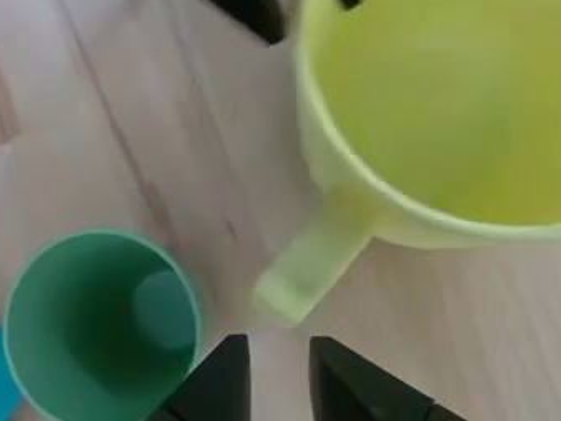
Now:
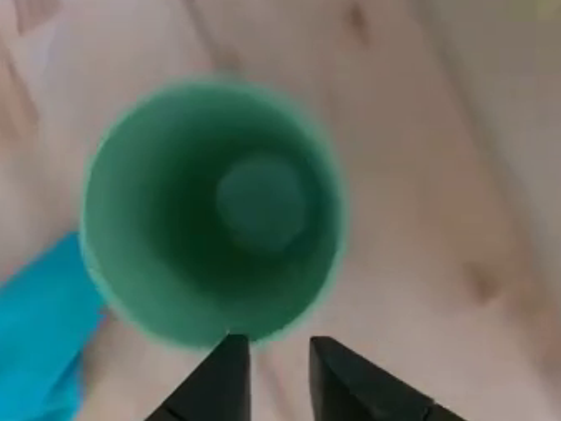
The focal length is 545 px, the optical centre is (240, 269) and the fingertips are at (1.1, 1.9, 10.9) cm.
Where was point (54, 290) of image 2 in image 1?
out of view
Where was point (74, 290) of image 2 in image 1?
out of view
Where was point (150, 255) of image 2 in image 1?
[61, 349]
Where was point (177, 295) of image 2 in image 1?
[77, 385]
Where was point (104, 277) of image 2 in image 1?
[16, 369]
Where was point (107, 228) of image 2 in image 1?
[27, 327]
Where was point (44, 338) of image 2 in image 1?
out of view
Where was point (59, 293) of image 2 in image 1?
out of view
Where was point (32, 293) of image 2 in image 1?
out of view
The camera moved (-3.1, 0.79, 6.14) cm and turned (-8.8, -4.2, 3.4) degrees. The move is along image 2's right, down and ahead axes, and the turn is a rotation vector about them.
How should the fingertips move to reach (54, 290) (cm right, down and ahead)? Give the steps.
Same point in image 1: out of view, so can't triangulate
Depth by eye: about 28.4 cm
Right of the camera = (x - centre x) * depth / focal length = (54 - 240) * 28.4 / 545 = -9.7 cm
Down from the camera = (y - centre y) * depth / focal length = (290 - 269) * 28.4 / 545 = 1.1 cm
From the fingertips = (right, down, depth) - fingertips = (-9.7, 1.1, 28.4) - (1.1, 1.9, 10.9) = (-10.8, -0.8, 17.5) cm
Between the fingers? no
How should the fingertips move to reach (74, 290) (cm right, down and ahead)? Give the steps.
Same point in image 1: out of view, so can't triangulate
Depth by eye: about 28.6 cm
Right of the camera = (x - centre x) * depth / focal length = (74 - 240) * 28.6 / 545 = -8.7 cm
Down from the camera = (y - centre y) * depth / focal length = (290 - 269) * 28.6 / 545 = 1.1 cm
From the fingertips = (right, down, depth) - fingertips = (-8.7, 1.1, 28.6) - (1.1, 1.9, 10.9) = (-9.8, -0.8, 17.7) cm
Between the fingers? no
